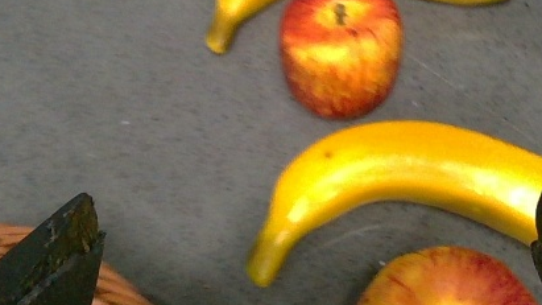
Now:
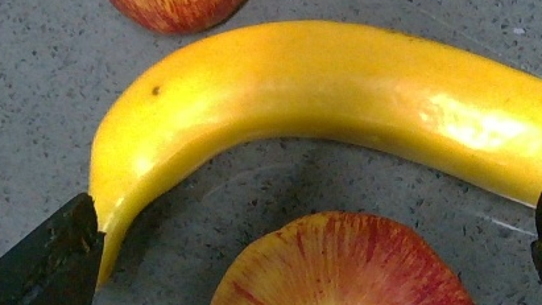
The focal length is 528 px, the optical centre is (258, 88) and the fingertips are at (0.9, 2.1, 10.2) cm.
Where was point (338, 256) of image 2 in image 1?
[458, 269]
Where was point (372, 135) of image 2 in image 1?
[475, 207]
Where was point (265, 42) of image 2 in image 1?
[407, 133]
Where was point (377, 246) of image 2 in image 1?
[483, 267]
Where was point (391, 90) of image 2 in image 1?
[492, 177]
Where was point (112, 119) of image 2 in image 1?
[294, 169]
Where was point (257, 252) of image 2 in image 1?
[404, 260]
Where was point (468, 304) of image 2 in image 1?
out of view
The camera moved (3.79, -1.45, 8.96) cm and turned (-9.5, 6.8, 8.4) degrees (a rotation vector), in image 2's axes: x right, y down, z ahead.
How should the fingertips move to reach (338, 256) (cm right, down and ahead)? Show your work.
Match in image 1: (458, 269)
Lens distortion: small
Without the rotation = (458, 269) rotated by (9.5, -6.8, -8.4) degrees = (399, 147)
Parallax in y = 147 - 256 = -109 px
Pixels from centre = 147 - 88 = 59 px
Depth = (focal length * move down - pixels from centre * move ahead) / parallax = (528 * (-1.45) - 59 * 8.96) / (-109) = (-765.6 - 528.64) / (-109) = -1294.24 / (-109) = 11.9 cm
Right of the camera = (x - centre x) * depth / focal length = (338 - 258) * 11.9 / 528 = 1.8 cm
Down from the camera = (y - centre y) * depth / focal length = (256 - 88) * 11.9 / 528 = 3.8 cm
From the fingertips = (right, down, depth) - fingertips = (1.8, 3.8, 11.9) - (0.9, 2.1, 10.2) = (0.9, 1.7, 1.7) cm
Between the fingers? no
